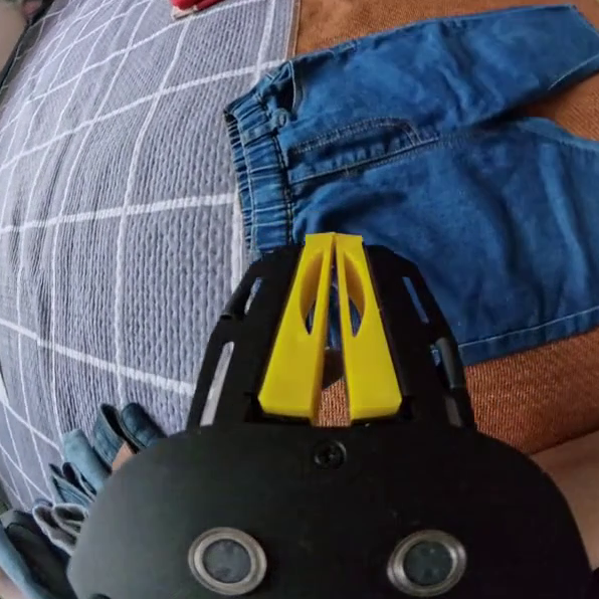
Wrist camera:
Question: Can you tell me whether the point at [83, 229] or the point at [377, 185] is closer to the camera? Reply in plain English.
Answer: Looks like the point at [377, 185].

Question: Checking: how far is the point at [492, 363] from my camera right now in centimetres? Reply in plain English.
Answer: Close to 23.7 cm.

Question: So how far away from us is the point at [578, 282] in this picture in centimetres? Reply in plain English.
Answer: Depth: 20.0 cm.

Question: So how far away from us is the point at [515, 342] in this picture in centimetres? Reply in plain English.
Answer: 22.7 cm.

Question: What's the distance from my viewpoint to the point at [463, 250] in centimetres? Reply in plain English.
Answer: That's 23.6 cm.

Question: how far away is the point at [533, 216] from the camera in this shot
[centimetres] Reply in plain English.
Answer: The depth is 21.6 cm.

